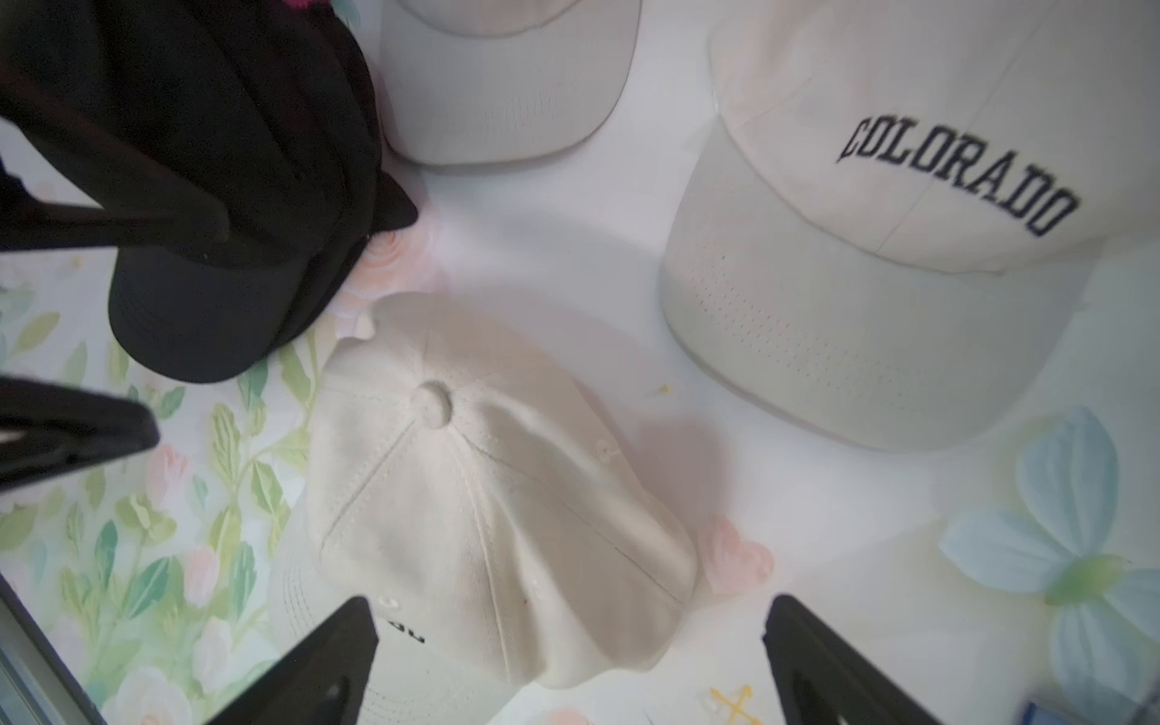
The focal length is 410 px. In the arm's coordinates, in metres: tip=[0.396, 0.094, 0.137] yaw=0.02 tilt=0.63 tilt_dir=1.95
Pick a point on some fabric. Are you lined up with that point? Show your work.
Fabric: at (485, 517)
Spot straight below the gripper: (613, 541)
Gap right in the picture ≈ -0.038 m
Gap up in the picture ≈ 0.013 m
Picture right, in the arm's axes = (cos(yaw), sin(yaw)) = (cos(0.02), sin(0.02)) = (1.000, 0.020)
Picture up, in the arm's axes = (-sin(yaw), cos(yaw)) = (-0.020, 1.000)
Move = gap right × picture right + gap up × picture up = -0.038 × (1.000, 0.020) + 0.013 × (-0.020, 1.000) = (-0.038, 0.012) m
Goal = tip + move = (0.396, 0.094) + (-0.038, 0.012) = (0.358, 0.106) m
Length of the move = √((-0.038)² + 0.012²) = 0.040 m
Lined up (within 0.02 m)? 0.040 ≥ 0.02, so no
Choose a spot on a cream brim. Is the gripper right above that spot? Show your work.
Cream brim: at (513, 96)
Spot straight below the gripper: (613, 541)
Gap right in the picture ≈ -0.072 m
Gap up in the picture ≈ 0.239 m
Picture right, in the arm's axes = (cos(yaw), sin(yaw)) = (cos(0.02), sin(0.02)) = (1.000, 0.020)
Picture up, in the arm's axes = (-sin(yaw), cos(yaw)) = (-0.020, 1.000)
Move = gap right × picture right + gap up × picture up = -0.072 × (1.000, 0.020) + 0.239 × (-0.020, 1.000) = (-0.077, 0.238) m
Goal = tip + move = (0.396, 0.094) + (-0.077, 0.238) = (0.319, 0.332) m
Length of the move = √((-0.077)² + 0.238²) = 0.250 m
Lined up (within 0.02 m)? 0.250 ≥ 0.02, so no
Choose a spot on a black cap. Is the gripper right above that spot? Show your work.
Black cap: at (231, 86)
Spot straight below the gripper: (613, 541)
Gap right in the picture ≈ -0.171 m
Gap up in the picture ≈ 0.186 m
Picture right, in the arm's axes = (cos(yaw), sin(yaw)) = (cos(0.02), sin(0.02)) = (1.000, 0.020)
Picture up, in the arm's axes = (-sin(yaw), cos(yaw)) = (-0.020, 1.000)
Move = gap right × picture right + gap up × picture up = -0.171 × (1.000, 0.020) + 0.186 × (-0.020, 1.000) = (-0.175, 0.183) m
Goal = tip + move = (0.396, 0.094) + (-0.175, 0.183) = (0.221, 0.277) m
Length of the move = √((-0.175)² + 0.183²) = 0.253 m
Lined up (within 0.02 m)? 0.253 ≥ 0.02, so no
